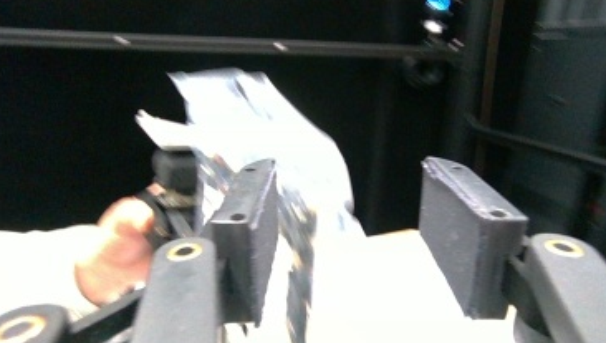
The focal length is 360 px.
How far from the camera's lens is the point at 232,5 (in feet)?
3.738

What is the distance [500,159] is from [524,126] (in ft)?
0.551

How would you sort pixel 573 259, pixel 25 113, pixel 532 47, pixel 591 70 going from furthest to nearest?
pixel 532 47 → pixel 591 70 → pixel 25 113 → pixel 573 259

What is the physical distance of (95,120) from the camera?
44.19 inches

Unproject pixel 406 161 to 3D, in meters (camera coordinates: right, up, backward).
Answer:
(0.457, 0.044, -1.569)

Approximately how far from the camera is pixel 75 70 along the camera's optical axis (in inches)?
41.84

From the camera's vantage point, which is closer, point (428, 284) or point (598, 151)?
point (428, 284)

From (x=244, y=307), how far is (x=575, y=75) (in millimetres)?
1649

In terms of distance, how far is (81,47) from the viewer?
39.29 inches

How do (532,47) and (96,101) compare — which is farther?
(532,47)

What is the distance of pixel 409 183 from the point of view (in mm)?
1614

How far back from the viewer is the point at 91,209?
1212mm

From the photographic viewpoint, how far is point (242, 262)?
0.242 feet

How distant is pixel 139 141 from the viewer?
1.184 m

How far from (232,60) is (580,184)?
1380 mm

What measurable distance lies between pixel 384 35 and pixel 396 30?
52 mm

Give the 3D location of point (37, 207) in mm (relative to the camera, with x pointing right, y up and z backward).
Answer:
(-831, -114, -1162)
